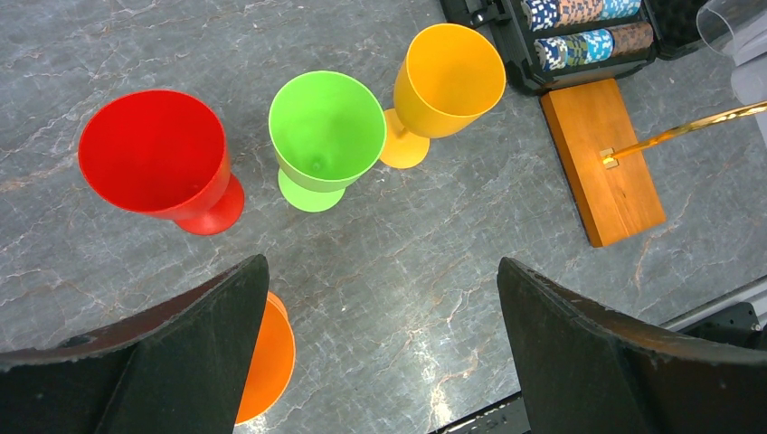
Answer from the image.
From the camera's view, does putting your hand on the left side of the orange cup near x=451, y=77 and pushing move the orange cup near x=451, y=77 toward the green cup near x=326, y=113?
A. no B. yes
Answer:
A. no
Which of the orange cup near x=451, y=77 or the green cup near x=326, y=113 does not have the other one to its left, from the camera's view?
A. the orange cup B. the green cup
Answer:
B. the green cup
